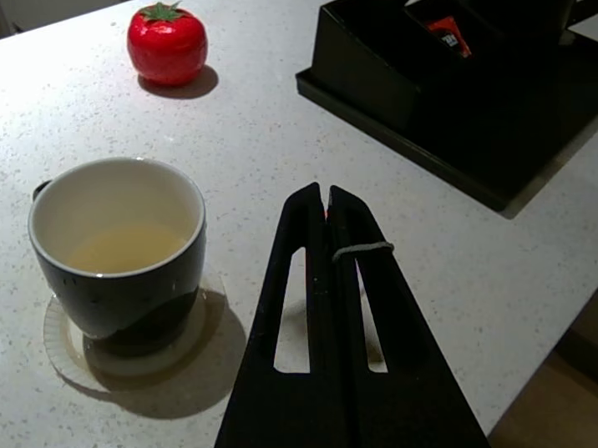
What's the 3D distance point <462, 218> to point <26, 276>? Answer in centimeters. Answer: 33.8
What's the 3D distance point <14, 413> to point <316, 129>? Answer in centimeters. Answer: 34.3
What's the 3D distance point <17, 9> to point <420, 218>? Answer in centimeters. Answer: 123.2
In this image, is point <316, 129> over 70 cm away from the camera? Answer: No
What's the depth to point <114, 214>? Answer in centimeters. Answer: 32.5
What is the depth value of point <26, 276>? Answer in centimeters. Answer: 36.7
